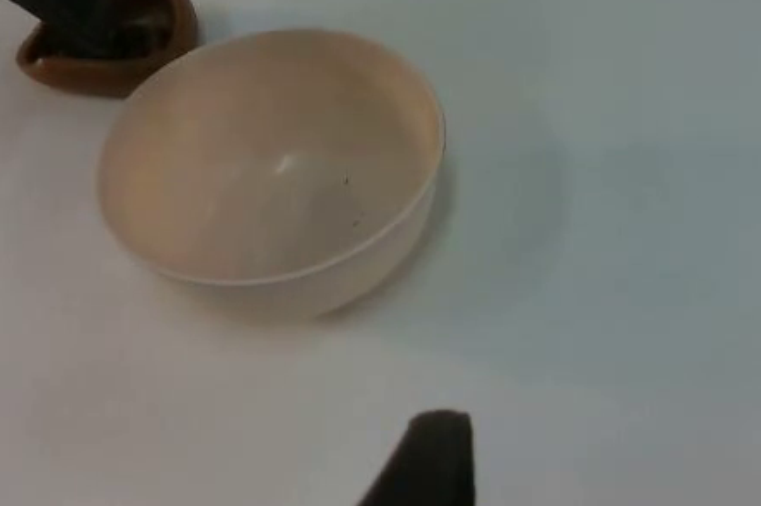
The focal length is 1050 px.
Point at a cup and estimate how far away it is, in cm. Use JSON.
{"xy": [131, 33], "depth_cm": 57.0}
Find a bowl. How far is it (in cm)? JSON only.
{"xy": [314, 281], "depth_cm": 40.6}
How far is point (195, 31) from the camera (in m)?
0.56
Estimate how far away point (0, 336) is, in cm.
46.7
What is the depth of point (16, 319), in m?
0.47
